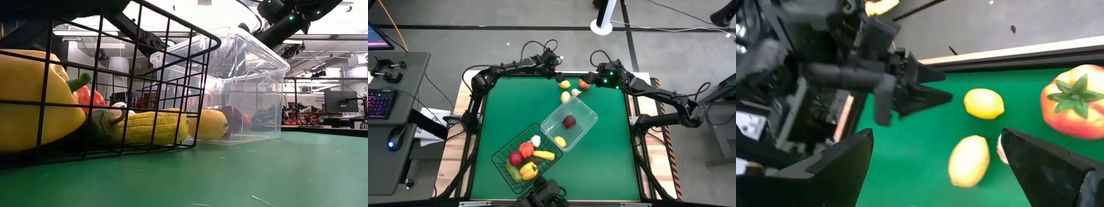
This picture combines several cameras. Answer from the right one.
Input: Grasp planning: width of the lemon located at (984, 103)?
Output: 6.1 centimetres
